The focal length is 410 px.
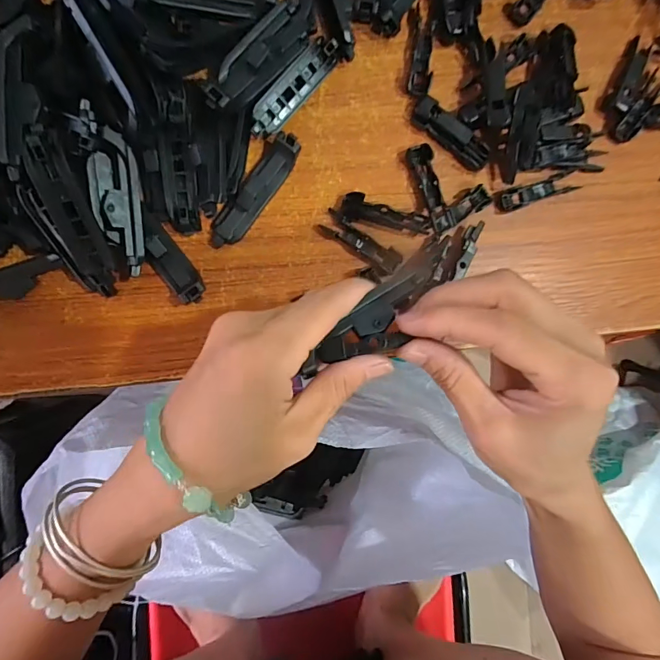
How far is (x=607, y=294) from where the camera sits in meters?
0.279

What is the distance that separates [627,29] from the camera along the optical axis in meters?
0.279

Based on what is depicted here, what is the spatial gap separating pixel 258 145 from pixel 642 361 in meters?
1.065

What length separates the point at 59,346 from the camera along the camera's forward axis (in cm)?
24.0

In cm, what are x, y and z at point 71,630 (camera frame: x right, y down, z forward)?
(-14.7, 17.1, 23.2)

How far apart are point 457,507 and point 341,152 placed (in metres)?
0.349

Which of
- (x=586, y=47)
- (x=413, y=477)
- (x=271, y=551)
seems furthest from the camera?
(x=413, y=477)

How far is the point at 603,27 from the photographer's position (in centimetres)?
27.7

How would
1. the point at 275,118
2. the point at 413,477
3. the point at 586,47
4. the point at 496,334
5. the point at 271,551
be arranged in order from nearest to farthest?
the point at 496,334 → the point at 275,118 → the point at 586,47 → the point at 271,551 → the point at 413,477

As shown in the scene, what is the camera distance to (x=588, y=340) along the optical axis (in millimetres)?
164

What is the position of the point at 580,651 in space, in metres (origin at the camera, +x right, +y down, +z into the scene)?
(0.168, 0.216, 0.274)

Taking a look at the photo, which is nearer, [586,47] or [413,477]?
[586,47]

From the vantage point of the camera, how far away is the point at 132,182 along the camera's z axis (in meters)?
0.219

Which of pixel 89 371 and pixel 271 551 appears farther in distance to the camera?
pixel 271 551

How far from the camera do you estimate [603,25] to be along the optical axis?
277 millimetres

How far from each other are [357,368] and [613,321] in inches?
8.24

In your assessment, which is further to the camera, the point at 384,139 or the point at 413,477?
the point at 413,477

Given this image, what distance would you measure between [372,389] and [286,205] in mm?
180

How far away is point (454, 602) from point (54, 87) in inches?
23.21

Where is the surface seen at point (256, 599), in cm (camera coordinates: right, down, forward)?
(-5.8, 21.1, 32.0)

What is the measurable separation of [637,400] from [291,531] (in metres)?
0.792

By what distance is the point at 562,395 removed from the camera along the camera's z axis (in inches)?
6.12

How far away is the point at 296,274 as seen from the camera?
0.839ft
